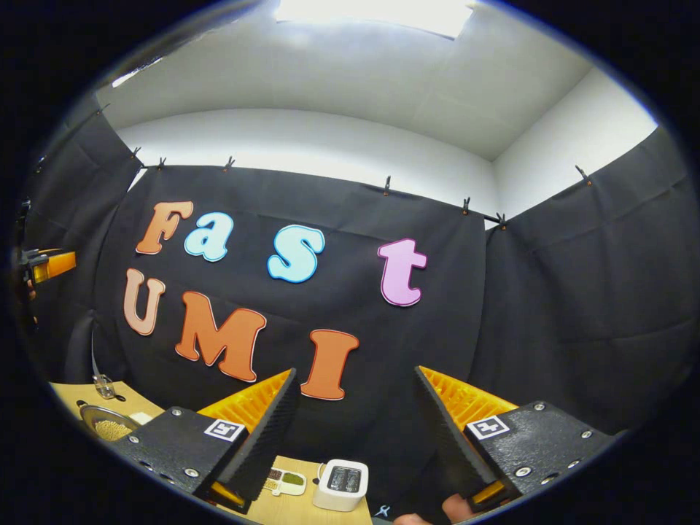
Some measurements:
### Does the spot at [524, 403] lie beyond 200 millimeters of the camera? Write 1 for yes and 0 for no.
1

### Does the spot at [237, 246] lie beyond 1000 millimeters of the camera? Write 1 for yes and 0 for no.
0

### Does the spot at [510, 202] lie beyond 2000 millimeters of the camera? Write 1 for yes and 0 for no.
0

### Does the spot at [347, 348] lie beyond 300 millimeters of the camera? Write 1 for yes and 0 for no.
1

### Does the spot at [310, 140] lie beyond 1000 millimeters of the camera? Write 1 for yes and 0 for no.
1

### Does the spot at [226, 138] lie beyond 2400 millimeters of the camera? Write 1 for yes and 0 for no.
0

